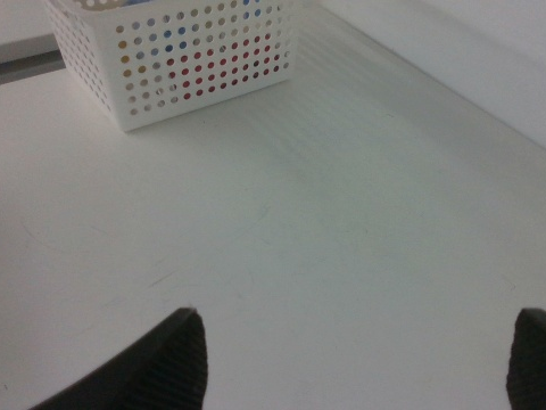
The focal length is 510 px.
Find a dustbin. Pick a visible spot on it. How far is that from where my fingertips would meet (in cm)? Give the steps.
Where the fingertips would meet: pixel (362, 342), depth ≈ 11.9 cm
Dustbin: pixel (175, 68), depth ≈ 56.8 cm
Forward = object depth − fingertip depth = 56.8 − 11.9 = 44.9 cm
Right of the fingertips ≈ -18.1 cm
Down from the fingertips ≈ -18.1 cm
Distance = √(forward² + right² + down²) = √(44.9² + (-18.1)² + (-18.1)²) = 51.7 cm
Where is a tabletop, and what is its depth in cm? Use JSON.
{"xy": [346, 262], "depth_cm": 48.7}
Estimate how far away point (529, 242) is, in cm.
53.1
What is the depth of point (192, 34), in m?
0.554
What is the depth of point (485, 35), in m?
0.651
